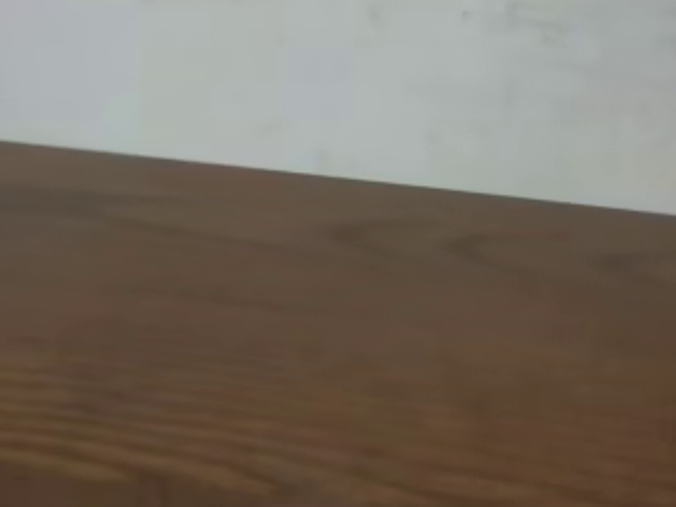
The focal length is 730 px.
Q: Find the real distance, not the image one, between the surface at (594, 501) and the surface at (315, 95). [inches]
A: about 15.3 in
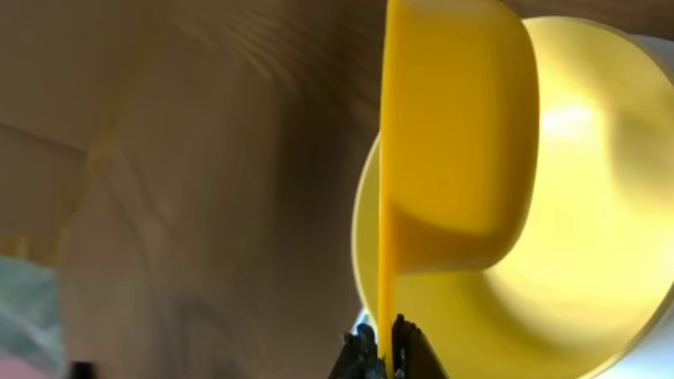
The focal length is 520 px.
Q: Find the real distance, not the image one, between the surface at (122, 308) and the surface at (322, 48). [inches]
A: about 14.6 in
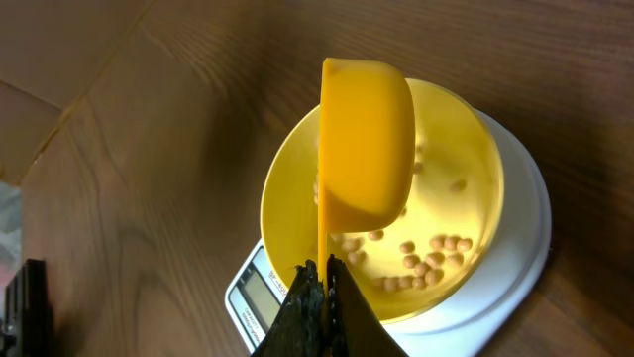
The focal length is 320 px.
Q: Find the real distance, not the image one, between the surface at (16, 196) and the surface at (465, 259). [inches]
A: about 39.4 in
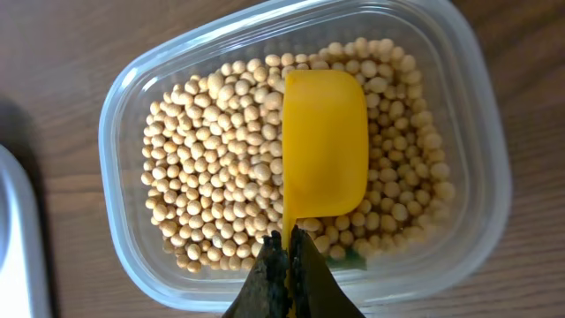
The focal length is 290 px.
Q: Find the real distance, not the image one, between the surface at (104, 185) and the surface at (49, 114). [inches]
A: about 6.9 in
